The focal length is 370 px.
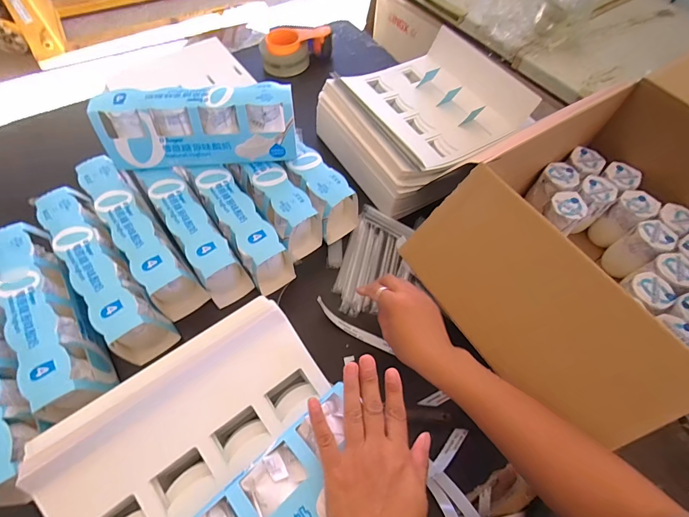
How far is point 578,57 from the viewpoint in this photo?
884mm

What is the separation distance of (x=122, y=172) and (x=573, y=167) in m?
0.701

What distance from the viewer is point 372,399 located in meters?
0.358

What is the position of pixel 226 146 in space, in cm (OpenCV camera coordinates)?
(-17.3, -16.4, 54.2)

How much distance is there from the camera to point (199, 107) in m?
0.501

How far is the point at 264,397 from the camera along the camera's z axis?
0.402m

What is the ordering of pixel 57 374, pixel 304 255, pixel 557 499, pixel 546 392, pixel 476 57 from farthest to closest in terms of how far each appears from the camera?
pixel 476 57 → pixel 304 255 → pixel 546 392 → pixel 57 374 → pixel 557 499

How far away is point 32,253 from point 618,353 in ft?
2.354

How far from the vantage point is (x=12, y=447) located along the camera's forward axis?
0.378 m

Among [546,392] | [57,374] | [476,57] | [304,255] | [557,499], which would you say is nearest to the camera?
[557,499]

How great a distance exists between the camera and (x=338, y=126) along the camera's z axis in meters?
0.672

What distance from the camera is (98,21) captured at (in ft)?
7.126

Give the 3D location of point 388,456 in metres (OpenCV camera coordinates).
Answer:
(0.039, 0.174, 0.324)

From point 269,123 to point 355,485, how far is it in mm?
460

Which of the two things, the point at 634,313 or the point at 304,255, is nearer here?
the point at 634,313

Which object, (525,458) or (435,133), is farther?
(435,133)

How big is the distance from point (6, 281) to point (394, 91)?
67.9 cm

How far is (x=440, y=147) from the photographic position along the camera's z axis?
64.4 centimetres

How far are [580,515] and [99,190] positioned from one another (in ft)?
2.264

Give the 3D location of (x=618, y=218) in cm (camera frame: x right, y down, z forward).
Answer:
(42.1, -6.2, 56.6)

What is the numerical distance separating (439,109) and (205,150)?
0.433 m

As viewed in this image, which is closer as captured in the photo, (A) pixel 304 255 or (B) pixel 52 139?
(A) pixel 304 255

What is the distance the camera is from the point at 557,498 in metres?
0.330
